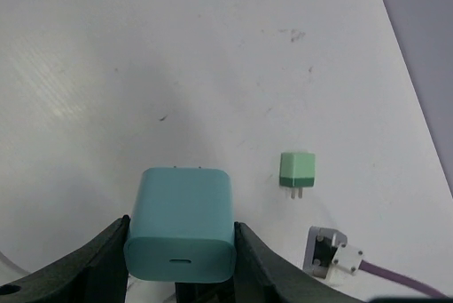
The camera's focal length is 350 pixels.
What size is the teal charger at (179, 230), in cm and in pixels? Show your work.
Physical size: about 4.8 cm
Edges: (179, 168), (179, 282)
Size in pixels = 282 - 168 = 114 px
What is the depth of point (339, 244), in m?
0.272
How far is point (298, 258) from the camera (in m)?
0.503
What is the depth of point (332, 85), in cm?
48.9
